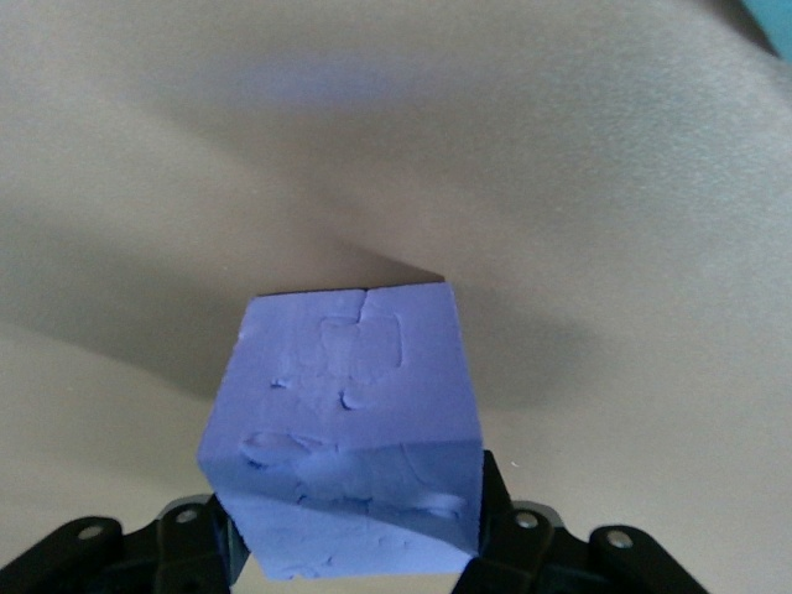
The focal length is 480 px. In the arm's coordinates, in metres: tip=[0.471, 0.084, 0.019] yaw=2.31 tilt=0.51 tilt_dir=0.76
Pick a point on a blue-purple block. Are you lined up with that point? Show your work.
Blue-purple block: at (342, 458)
Where the gripper would land: (369, 483)
Gap right in the picture ≈ -0.003 m
Gap up in the picture ≈ 0.055 m
Picture right, in the arm's axes = (cos(yaw), sin(yaw)) = (cos(2.31), sin(2.31)) = (-0.674, 0.739)
Picture up, in the arm's axes = (-sin(yaw), cos(yaw)) = (-0.739, -0.674)
Move = gap right × picture right + gap up × picture up = -0.003 × (-0.674, 0.739) + 0.055 × (-0.739, -0.674) = (-0.039, -0.039) m
New position = tip + move = (0.471, 0.084) + (-0.039, -0.039) = (0.432, 0.045) m
Length of the move = √((-0.039)² + (-0.039)²) = 0.055 m
Lined up (within 0.02 m)? 0.055 ≥ 0.02, so no
